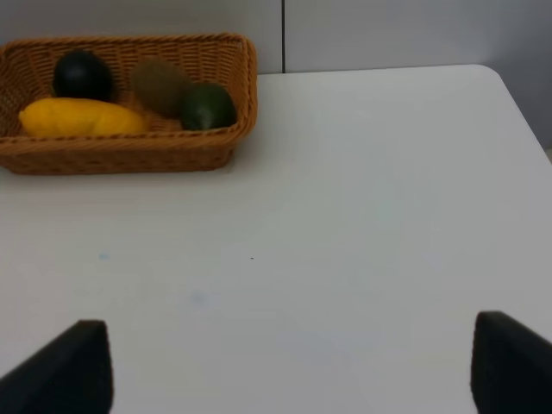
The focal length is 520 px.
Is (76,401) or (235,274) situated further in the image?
(235,274)

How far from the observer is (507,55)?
633mm

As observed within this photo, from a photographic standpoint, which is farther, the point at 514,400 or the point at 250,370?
the point at 250,370

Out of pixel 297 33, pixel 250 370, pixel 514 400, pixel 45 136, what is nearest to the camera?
pixel 514 400

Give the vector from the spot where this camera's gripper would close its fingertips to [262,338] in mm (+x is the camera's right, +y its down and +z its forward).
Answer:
(-14, 64, 265)

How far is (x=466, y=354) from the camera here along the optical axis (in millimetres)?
370

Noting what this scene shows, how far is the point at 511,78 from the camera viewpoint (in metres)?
0.656

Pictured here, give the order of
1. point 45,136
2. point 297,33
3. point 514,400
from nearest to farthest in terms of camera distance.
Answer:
1. point 514,400
2. point 45,136
3. point 297,33

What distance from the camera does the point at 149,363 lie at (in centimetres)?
37.4

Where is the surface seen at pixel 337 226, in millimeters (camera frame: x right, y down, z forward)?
(55, 14, 460)

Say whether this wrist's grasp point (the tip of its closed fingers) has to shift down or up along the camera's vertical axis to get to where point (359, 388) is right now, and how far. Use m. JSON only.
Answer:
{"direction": "down", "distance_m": 0.091}

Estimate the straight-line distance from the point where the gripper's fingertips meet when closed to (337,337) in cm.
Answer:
27.4

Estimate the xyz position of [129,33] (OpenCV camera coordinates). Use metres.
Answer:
(-0.170, -0.206, 0.612)

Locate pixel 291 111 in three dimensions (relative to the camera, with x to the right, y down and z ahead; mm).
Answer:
(17, -110, 583)

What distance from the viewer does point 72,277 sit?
43.1 centimetres

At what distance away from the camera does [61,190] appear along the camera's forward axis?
506 millimetres

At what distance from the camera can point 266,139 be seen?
0.550m

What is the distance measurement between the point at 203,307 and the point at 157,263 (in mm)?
62

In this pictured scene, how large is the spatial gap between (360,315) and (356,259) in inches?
2.14

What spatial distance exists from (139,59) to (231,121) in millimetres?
175

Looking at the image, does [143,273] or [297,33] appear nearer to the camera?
[143,273]

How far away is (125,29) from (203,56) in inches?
3.78

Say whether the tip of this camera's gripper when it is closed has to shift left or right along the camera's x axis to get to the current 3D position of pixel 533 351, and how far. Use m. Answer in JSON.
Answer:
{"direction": "right", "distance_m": 0.043}

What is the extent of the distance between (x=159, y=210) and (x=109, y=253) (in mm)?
62

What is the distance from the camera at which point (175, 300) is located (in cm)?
41.1

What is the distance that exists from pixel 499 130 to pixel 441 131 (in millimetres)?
60

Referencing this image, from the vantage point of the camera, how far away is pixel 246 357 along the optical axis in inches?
14.75
